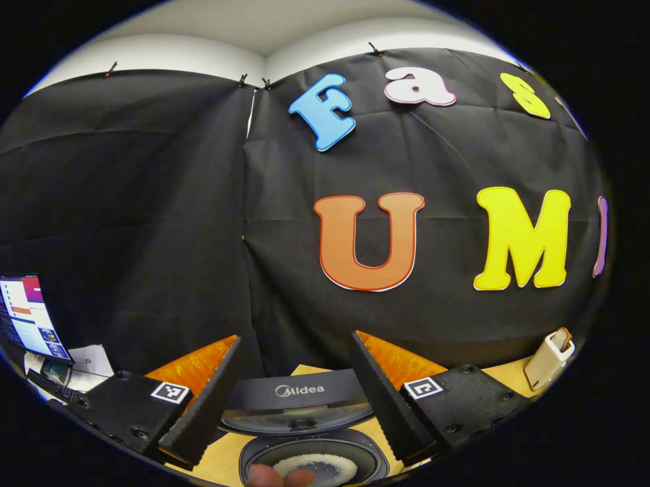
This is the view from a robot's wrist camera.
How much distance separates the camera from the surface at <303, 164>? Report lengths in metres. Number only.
0.663

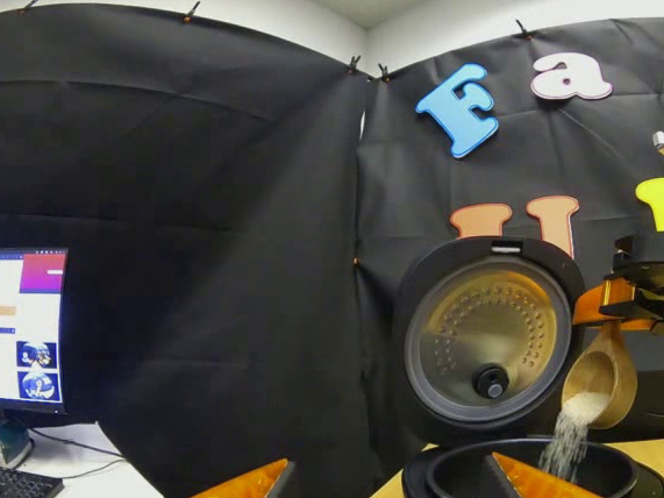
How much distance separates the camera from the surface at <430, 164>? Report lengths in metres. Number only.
0.989

